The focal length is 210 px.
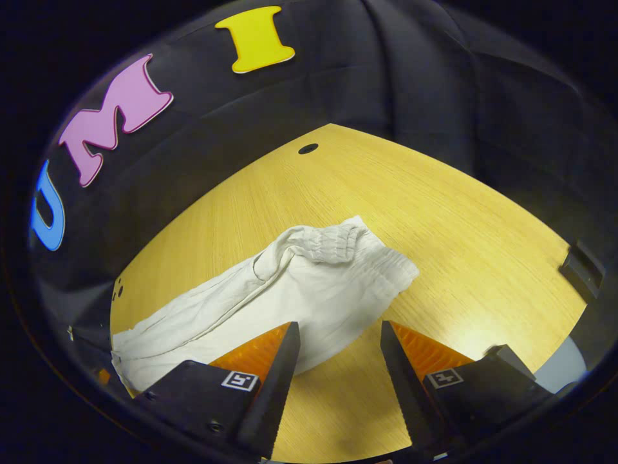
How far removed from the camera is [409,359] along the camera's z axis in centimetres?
7.7

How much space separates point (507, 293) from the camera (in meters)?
0.120

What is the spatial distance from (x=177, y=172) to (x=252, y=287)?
0.507m

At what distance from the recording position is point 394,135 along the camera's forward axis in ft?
1.927

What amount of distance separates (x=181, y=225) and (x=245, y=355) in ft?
1.849

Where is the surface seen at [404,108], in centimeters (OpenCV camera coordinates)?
(28.0, -44.5, 48.3)

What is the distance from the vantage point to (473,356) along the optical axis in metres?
0.102

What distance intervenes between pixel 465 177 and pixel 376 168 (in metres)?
0.158

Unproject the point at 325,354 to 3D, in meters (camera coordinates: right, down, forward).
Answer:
(0.011, 0.131, 0.163)

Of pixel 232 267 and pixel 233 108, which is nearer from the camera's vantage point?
pixel 232 267

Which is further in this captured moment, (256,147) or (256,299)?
(256,147)

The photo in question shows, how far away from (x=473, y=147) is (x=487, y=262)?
19.38 inches

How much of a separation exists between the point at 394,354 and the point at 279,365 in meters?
0.065

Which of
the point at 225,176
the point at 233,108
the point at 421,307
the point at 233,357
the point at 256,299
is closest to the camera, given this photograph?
the point at 233,357

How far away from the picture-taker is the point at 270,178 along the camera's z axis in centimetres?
47.6

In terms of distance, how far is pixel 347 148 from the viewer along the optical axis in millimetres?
438

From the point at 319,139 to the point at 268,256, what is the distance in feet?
1.510

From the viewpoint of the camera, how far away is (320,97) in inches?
20.25

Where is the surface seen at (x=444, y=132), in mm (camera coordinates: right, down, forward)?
(383, -341, 440)

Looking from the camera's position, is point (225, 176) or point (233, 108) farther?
point (225, 176)

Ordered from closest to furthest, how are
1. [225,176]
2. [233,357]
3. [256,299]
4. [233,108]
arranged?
[233,357], [256,299], [233,108], [225,176]

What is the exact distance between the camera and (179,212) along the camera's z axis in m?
0.586

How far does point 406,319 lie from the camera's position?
0.519ft
